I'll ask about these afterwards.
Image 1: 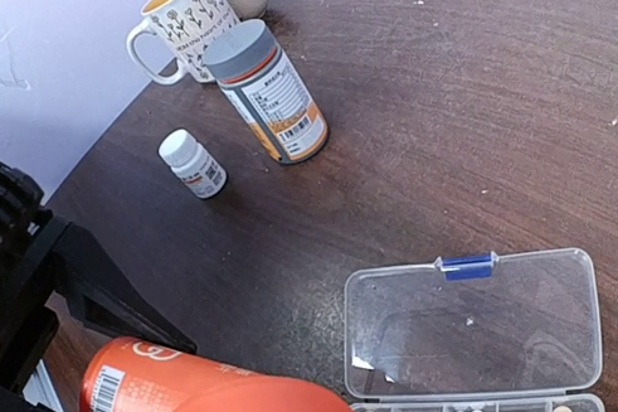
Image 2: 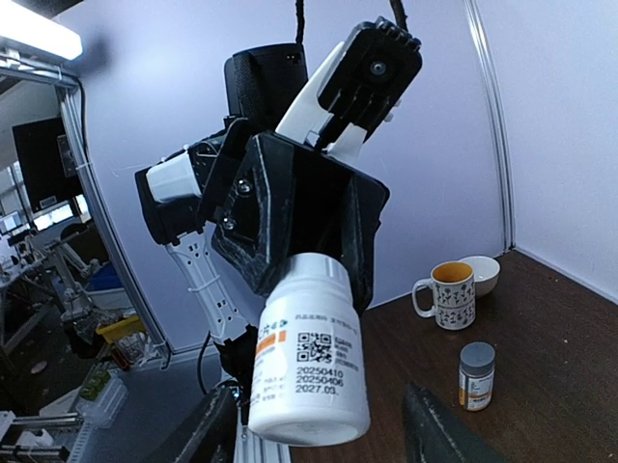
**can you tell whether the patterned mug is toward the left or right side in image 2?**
Right

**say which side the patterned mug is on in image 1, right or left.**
Left

